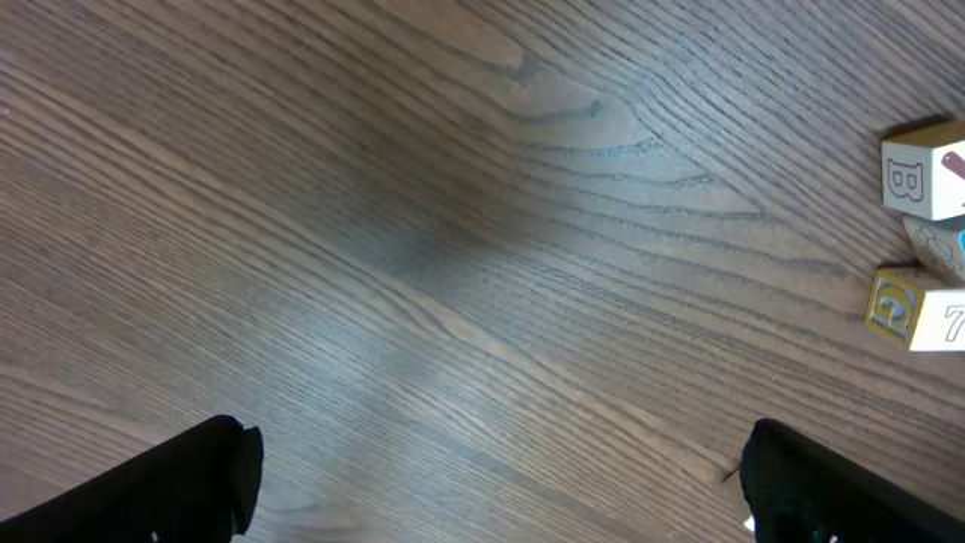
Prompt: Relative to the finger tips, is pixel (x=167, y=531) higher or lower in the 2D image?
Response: In the 2D image, pixel (x=167, y=531) appears lower than the finger tips.

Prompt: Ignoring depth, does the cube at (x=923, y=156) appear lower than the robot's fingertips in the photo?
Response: No.

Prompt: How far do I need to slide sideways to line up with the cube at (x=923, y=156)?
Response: Looks like 0.175 m to the right.

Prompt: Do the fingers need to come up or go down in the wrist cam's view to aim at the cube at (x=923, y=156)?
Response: The gripper should go up.

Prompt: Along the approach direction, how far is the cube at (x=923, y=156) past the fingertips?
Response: 0.124 m from the fingertips.

